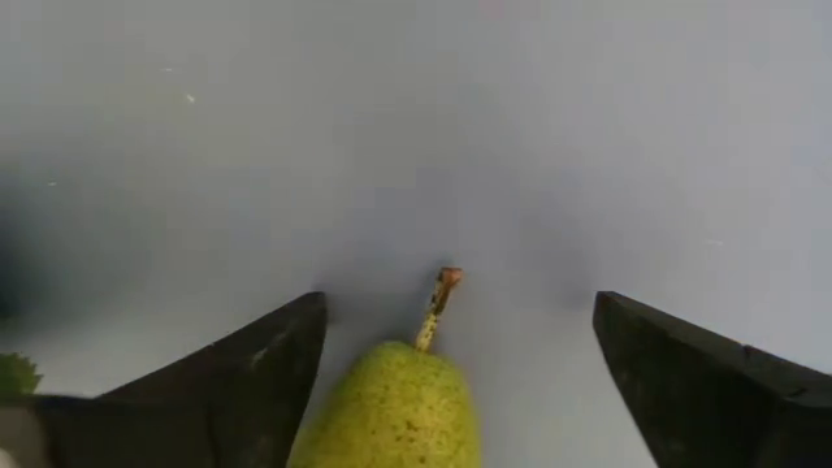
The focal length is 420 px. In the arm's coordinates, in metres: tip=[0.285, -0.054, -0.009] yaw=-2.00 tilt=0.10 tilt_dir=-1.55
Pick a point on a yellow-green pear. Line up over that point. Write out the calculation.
Yellow-green pear: at (391, 416)
Where the gripper would land: (458, 307)
Offset right in the image ~ -0.018 m
Offset up in the image ~ -0.018 m
Image right, in the arm's axes = (cos(yaw), sin(yaw)) = (cos(-2.00), sin(-2.00)) = (-0.416, -0.909)
Image up, in the arm's axes = (-sin(yaw), cos(yaw)) = (0.909, -0.416)
Move = offset right * image right + offset up * image up = -0.018 * (-0.416, -0.909) + (-0.018) * (0.909, -0.416) = (-0.009, 0.024) m
New position = tip + move = (0.285, -0.054) + (-0.009, 0.024) = (0.276, -0.030) m
Length of the move = sqrt((-0.009)**2 + 0.024**2) = 0.026 m
Lined up already (within 0.02 m)? 0.026 >= 0.02, so no
